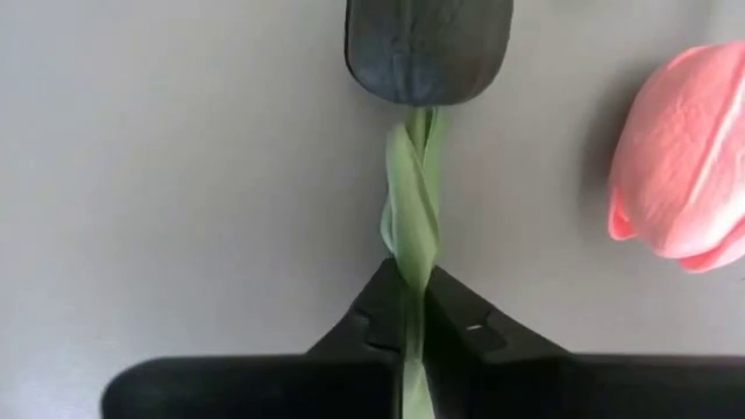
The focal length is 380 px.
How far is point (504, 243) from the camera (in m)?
0.10
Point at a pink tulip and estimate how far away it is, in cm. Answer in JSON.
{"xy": [679, 161], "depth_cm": 7.7}
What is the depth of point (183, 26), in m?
0.10
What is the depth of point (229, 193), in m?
0.11
